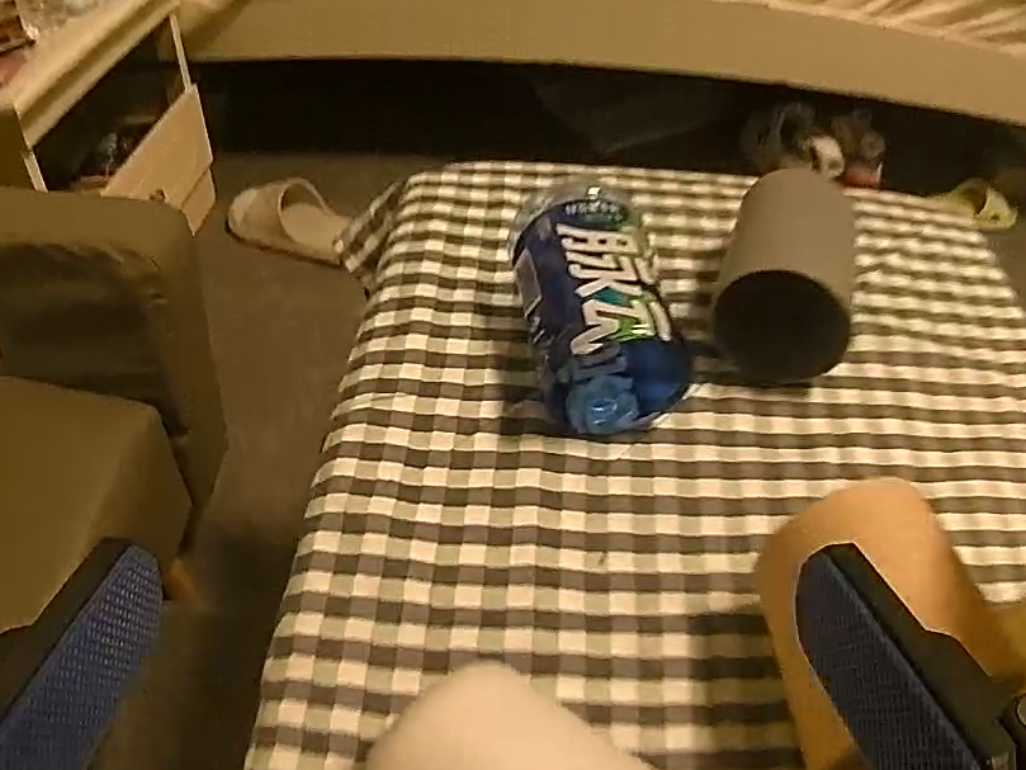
Which way should the grey cup at (785, 278) slide to get closer to the centre of the photo, left or right?
left
Suppose a camera move to centre the tan cup at (911, 533) is too small. Which side of centre will the tan cup at (911, 533) still be on, left or right?
right
Sweeping your eyes across this photo in one direction, from which side, left or right, should you start so that the grey cup at (785, 278) is seen before the blue printed cup at (601, 316)?
right
To push the tan cup at (911, 533) aside, should the gripper travel along the right or left part of the frame?
right
If the true camera distance of the tan cup at (911, 533) were mistakenly recorded as the distance of the grey cup at (785, 278), would the recorded value for the grey cup at (785, 278) be too low or too high?
too low
